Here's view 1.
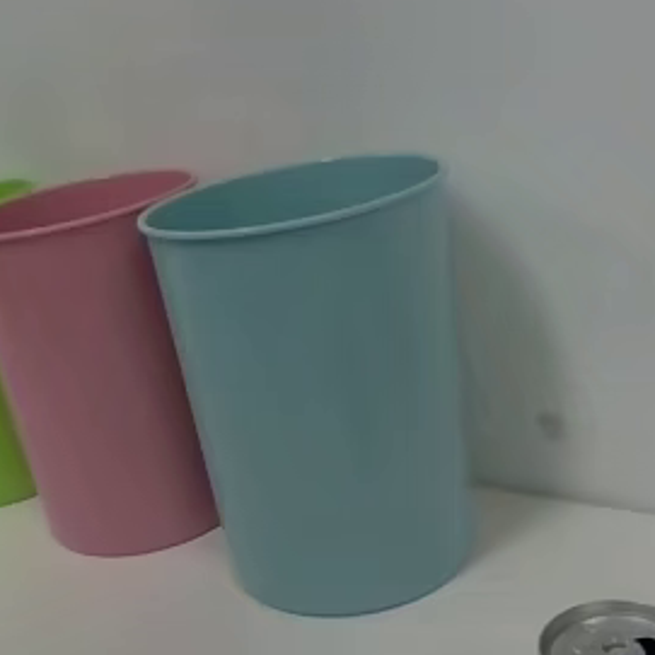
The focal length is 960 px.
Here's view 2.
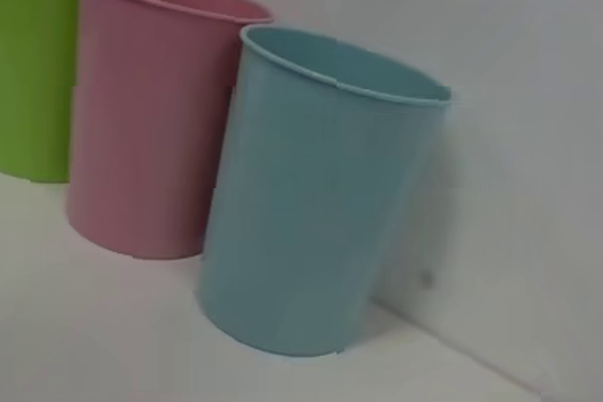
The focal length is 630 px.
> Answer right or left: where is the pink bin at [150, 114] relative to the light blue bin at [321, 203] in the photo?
left
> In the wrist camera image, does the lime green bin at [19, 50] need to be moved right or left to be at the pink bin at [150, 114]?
right
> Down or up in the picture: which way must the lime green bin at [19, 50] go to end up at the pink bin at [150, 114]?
down
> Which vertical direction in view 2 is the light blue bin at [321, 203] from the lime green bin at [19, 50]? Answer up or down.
down
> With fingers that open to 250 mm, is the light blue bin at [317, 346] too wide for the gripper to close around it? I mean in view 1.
no
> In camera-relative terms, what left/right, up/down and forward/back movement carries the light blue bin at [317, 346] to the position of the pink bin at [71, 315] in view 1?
left: 136 mm, up: 28 mm, forward: 99 mm
